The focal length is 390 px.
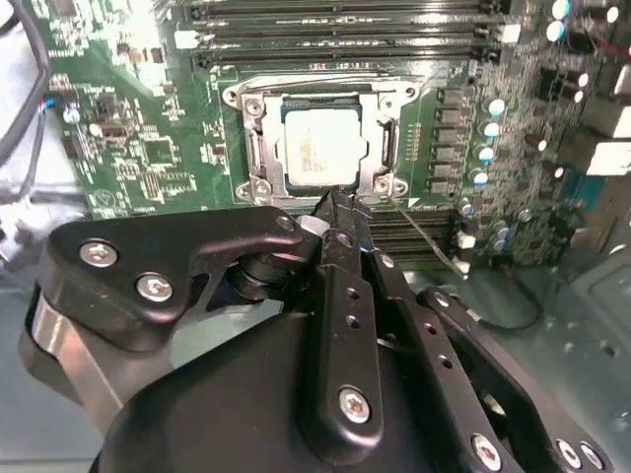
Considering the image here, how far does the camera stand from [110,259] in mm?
70

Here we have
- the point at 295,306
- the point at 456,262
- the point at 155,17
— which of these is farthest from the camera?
the point at 456,262

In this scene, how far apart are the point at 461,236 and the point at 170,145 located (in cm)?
17.8

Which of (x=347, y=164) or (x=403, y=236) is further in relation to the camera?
(x=403, y=236)

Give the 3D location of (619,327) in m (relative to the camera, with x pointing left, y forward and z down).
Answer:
(-0.147, 0.185, 0.045)

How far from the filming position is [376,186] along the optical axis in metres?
0.227

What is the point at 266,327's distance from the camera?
0.079 meters

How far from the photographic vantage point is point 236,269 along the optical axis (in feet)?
0.350

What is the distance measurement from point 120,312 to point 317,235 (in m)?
0.071

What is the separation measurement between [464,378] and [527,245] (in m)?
0.212

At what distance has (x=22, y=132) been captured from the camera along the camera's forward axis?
175mm

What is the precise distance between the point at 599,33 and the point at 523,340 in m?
0.161

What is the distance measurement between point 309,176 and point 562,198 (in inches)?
6.24

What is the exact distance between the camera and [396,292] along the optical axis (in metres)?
0.109

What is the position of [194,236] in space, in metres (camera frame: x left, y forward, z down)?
(0.027, 0.087, 0.000)

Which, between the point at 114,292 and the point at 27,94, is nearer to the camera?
the point at 114,292

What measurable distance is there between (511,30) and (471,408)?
172mm

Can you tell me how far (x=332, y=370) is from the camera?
0.066 meters

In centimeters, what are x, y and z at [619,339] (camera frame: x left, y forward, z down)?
(-14.5, 18.3, 5.0)

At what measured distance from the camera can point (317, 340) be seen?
75 mm

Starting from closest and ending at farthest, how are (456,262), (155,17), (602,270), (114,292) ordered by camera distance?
(114,292), (155,17), (602,270), (456,262)

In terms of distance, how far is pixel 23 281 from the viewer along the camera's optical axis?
0.260 metres

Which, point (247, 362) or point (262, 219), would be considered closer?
point (247, 362)
